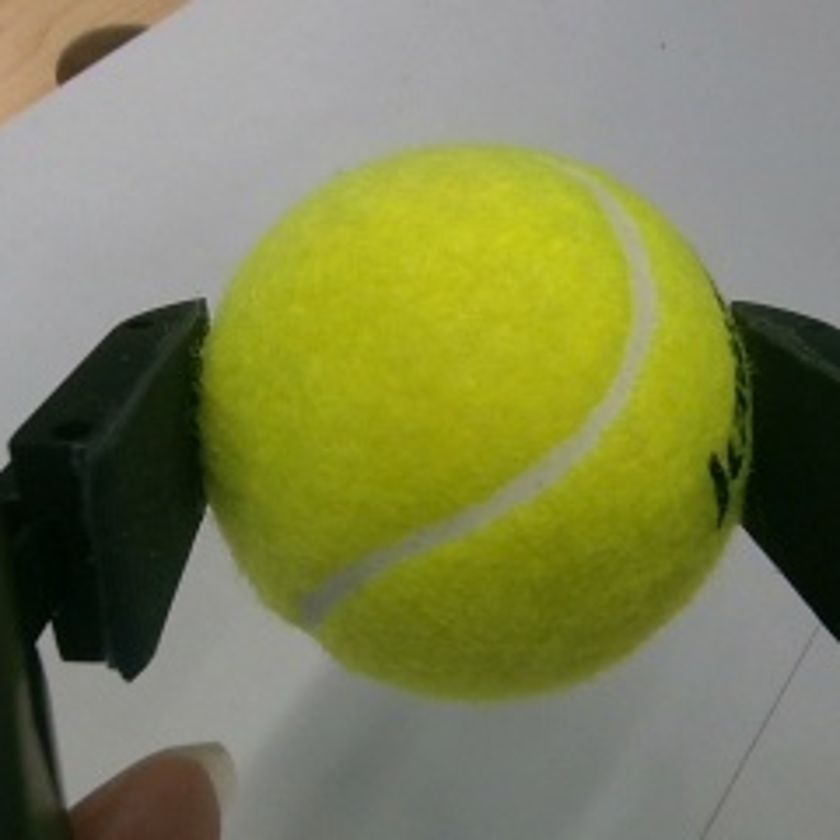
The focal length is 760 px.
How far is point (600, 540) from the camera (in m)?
0.080
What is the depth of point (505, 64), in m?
0.290
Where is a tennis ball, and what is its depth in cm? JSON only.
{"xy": [474, 421], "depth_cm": 7.9}
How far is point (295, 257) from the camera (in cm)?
9.1
